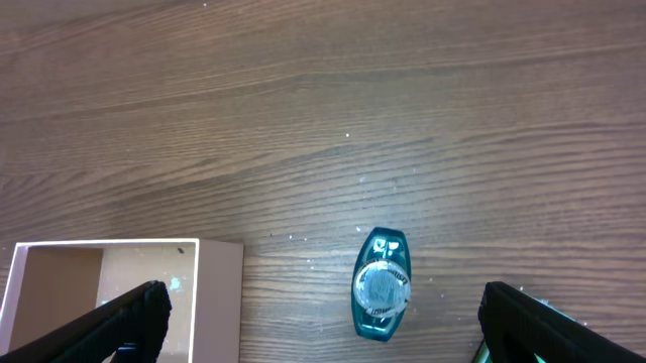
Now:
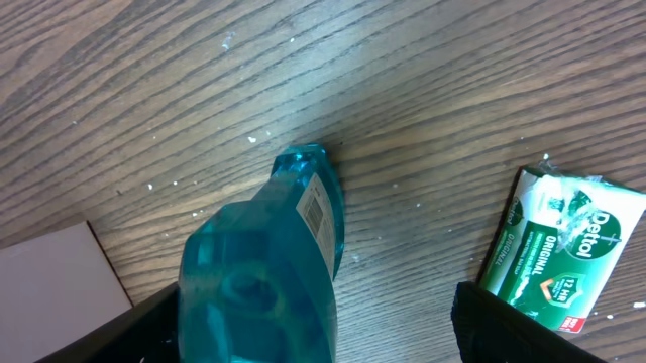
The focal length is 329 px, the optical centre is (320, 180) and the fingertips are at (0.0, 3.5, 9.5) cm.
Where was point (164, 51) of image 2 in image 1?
[329, 174]
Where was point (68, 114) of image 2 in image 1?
[266, 186]
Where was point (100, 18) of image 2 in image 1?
[306, 151]
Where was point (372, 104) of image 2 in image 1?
[428, 230]
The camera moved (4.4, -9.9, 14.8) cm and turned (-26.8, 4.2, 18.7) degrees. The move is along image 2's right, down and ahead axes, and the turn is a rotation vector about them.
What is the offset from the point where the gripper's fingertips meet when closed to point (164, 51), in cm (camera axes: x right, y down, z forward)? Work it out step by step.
Same point in image 1: (329, 174)
Lens distortion: small
Without the rotation = (329, 174) rotated by (26.8, -4.2, -18.7) degrees = (274, 10)
Parallax in x = 274 - 164 = 110 px
Pixels from centre = 274 - 320 = -46 px
Depth = (focal length * move right - pixels from centre * move ahead) / parallax = (329 * 4.4 - (-46) * 14.8) / 110 = (1447.6 - (-680.8)) / 110 = 2128.4 / 110 = 19.3 cm
Right of the camera = (x - centre x) * depth / focal length = (164 - 320) * 19.3 / 329 = -9.2 cm
Down from the camera = (y - centre y) * depth / focal length = (51 - 180) * 19.3 / 329 = -7.6 cm
Offset = (right, down, depth) - fingertips = (-9.2, -7.6, 19.3) - (0.0, 3.5, 9.5) = (-9.2, -11.1, 9.8) cm
Would the fingertips close on that exact spot? no
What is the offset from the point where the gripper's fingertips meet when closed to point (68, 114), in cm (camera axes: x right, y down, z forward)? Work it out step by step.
Same point in image 1: (266, 186)
Lens distortion: small
Without the rotation = (266, 186) rotated by (26.8, -4.2, -18.7) degrees = (213, 48)
Parallax in x = 213 - 68 = 145 px
Pixels from centre = 213 - 320 = -107 px
Depth = (focal length * move right - pixels from centre * move ahead) / parallax = (329 * 4.4 - (-107) * 14.8) / 145 = (1447.6 - (-1583.6)) / 145 = 3031.2 / 145 = 20.9 cm
Right of the camera ≈ -16.2 cm
Down from the camera ≈ -4.2 cm
Offset = (right, down, depth) - fingertips = (-16.2, -4.2, 20.9) - (0.0, 3.5, 9.5) = (-16.2, -7.7, 11.4) cm
Would the fingertips close on that exact spot? no
